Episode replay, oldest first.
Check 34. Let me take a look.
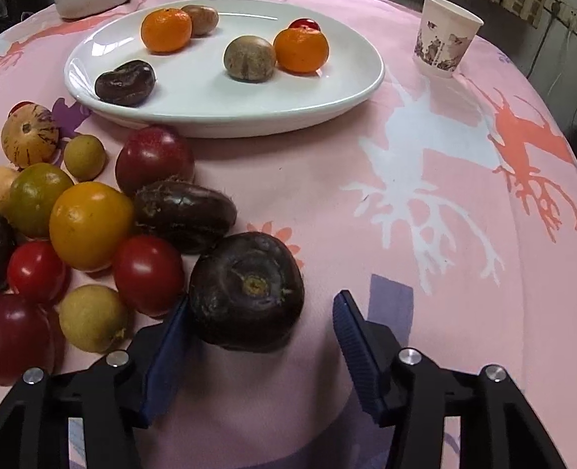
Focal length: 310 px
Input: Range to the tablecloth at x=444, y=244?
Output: Roughly 15.6 cm.
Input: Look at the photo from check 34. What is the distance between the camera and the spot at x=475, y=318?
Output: Roughly 13.4 cm.
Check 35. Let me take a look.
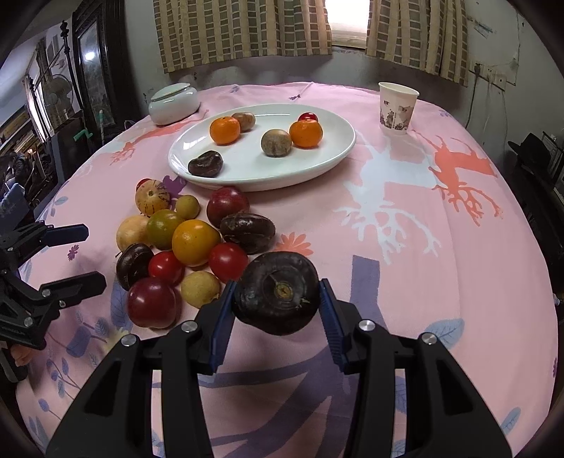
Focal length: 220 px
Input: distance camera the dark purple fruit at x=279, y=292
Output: Roughly 10.3 cm.
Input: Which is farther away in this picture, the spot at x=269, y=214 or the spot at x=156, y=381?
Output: The spot at x=269, y=214.
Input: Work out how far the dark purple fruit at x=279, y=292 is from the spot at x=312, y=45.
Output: Roughly 98.8 cm.
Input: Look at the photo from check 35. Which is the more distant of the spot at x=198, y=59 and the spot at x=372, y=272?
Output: The spot at x=198, y=59.
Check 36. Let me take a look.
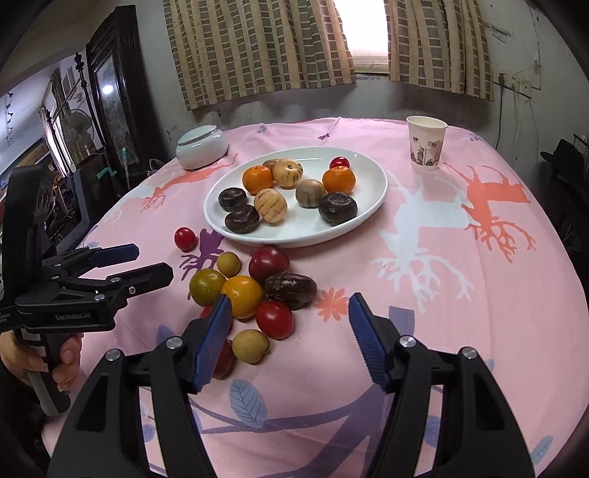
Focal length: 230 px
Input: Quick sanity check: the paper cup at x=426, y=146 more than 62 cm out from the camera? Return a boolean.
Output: False
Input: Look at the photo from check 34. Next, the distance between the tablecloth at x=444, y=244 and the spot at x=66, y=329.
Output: Roughly 18.5 cm.
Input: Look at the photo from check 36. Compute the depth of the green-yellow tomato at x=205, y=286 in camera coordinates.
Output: Roughly 19.4 cm.
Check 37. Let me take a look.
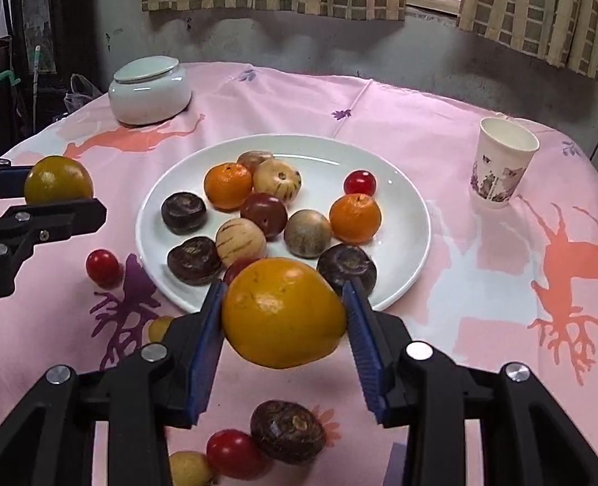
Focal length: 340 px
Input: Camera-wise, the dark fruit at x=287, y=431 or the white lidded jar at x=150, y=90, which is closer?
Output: The dark fruit.
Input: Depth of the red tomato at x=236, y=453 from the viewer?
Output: Roughly 15.9 cm.
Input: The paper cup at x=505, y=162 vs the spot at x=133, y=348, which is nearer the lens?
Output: The spot at x=133, y=348.
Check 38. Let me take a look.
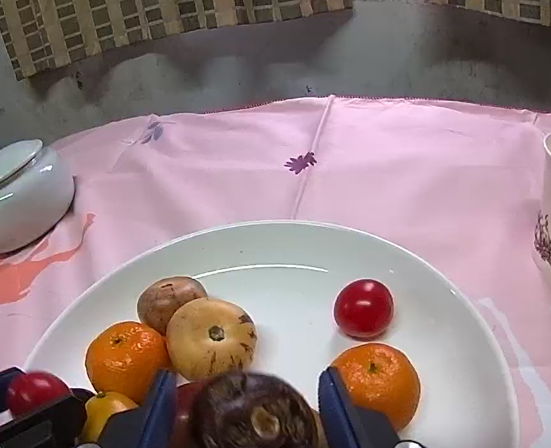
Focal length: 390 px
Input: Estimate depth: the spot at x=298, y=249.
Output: Roughly 24.4 cm.
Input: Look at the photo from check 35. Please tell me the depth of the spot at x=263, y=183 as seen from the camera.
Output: Roughly 19.3 cm.
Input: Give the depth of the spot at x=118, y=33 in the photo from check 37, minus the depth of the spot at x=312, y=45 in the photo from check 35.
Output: 45.4 cm.
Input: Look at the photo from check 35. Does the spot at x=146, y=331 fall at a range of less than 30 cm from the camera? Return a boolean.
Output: True
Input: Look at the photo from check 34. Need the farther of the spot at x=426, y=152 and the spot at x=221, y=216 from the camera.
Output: The spot at x=426, y=152.
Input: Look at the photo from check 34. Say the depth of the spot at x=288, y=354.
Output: Roughly 11.8 cm.
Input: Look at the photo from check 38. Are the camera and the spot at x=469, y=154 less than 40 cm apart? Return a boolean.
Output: True
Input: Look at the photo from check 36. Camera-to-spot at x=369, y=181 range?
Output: Roughly 30.4 cm.
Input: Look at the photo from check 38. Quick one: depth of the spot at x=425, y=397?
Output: Roughly 16.7 cm.
